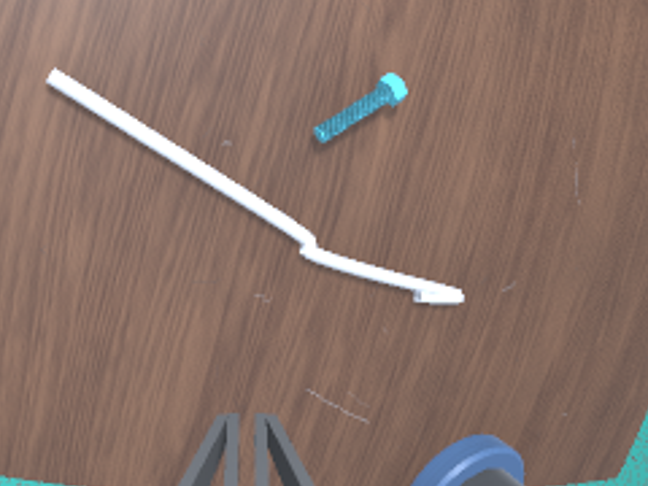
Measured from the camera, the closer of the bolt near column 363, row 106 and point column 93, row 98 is point column 93, row 98.
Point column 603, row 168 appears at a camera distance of 35.3 cm.
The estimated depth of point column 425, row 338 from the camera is 31.3 cm.
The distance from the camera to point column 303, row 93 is 25.2 cm.
